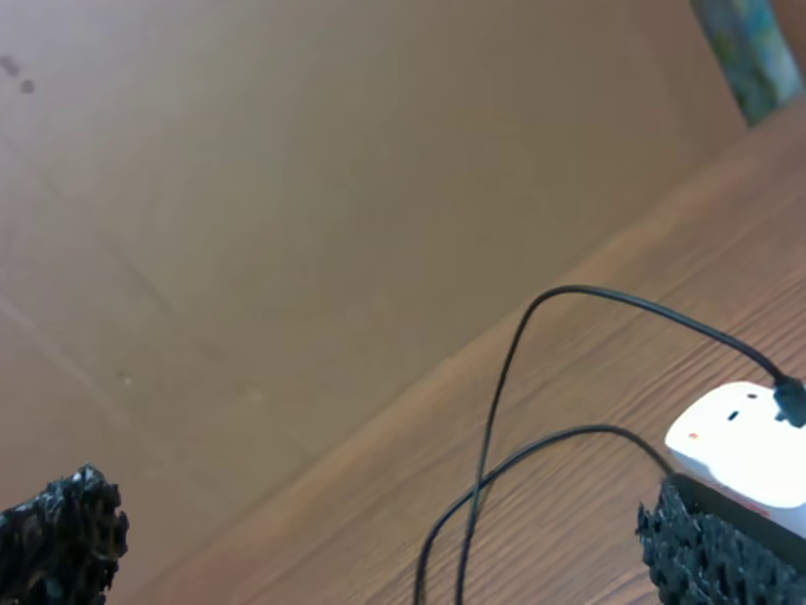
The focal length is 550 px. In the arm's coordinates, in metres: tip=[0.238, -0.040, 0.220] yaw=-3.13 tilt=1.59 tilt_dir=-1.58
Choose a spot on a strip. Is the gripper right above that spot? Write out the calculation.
Strip: at (769, 452)
Spot straight below the gripper: below the picture
Error right in the picture ~ 0.083 m
Error up in the picture ~ 0.134 m
Picture right, in the arm's axes = (cos(yaw), sin(yaw)) = (cos(-3.13), sin(-3.13)) = (-1.000, -0.012)
Picture up, in the arm's axes = (-sin(yaw), cos(yaw)) = (0.012, -1.000)
Move = error right * picture right + error up * picture up = 0.083 * (-1.000, -0.012) + 0.134 * (0.012, -1.000) = (-0.081, -0.135) m
New position = tip + move = (0.238, -0.040) + (-0.081, -0.135) = (0.157, -0.175) m
Length of the move = sqrt((-0.081)**2 + (-0.135)**2) = 0.157 m
Lined up (within 0.02 m)? 0.157 >= 0.02, so no
